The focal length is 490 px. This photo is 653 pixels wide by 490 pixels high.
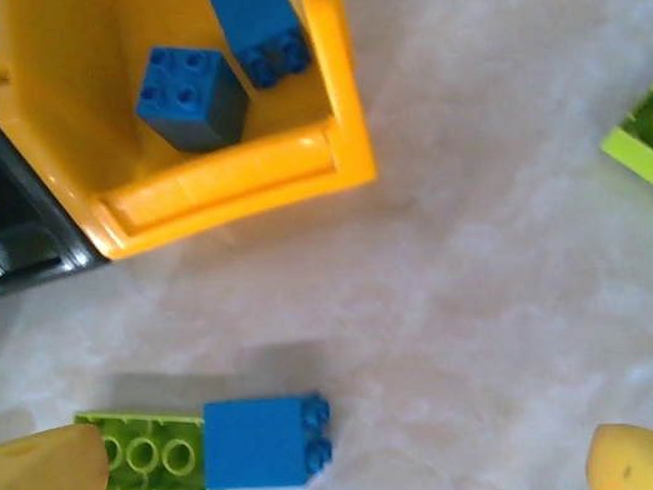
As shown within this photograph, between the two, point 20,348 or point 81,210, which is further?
point 20,348

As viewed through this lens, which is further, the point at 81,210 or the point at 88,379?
the point at 88,379

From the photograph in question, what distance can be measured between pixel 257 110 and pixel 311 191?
0.211ft

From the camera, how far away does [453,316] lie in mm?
204

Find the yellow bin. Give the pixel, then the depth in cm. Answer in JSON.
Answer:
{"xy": [245, 178], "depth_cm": 19.6}

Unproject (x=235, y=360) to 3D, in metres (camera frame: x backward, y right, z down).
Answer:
(-0.220, -0.041, 0.052)

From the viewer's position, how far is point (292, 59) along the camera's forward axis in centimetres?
22.5

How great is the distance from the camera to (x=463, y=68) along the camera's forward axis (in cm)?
22.8

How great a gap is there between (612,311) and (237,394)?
161mm

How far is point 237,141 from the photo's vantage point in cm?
23.4

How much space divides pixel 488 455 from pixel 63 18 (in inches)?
9.94

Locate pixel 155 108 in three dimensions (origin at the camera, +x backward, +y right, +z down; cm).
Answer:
(-20.3, -6.9, -5.5)

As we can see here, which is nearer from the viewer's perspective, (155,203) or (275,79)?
(155,203)

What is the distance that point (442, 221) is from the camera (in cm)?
21.4

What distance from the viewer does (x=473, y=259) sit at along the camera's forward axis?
20.8cm

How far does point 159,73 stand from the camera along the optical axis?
0.678 ft

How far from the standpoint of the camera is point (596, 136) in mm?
208

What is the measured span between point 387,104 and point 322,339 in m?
0.112
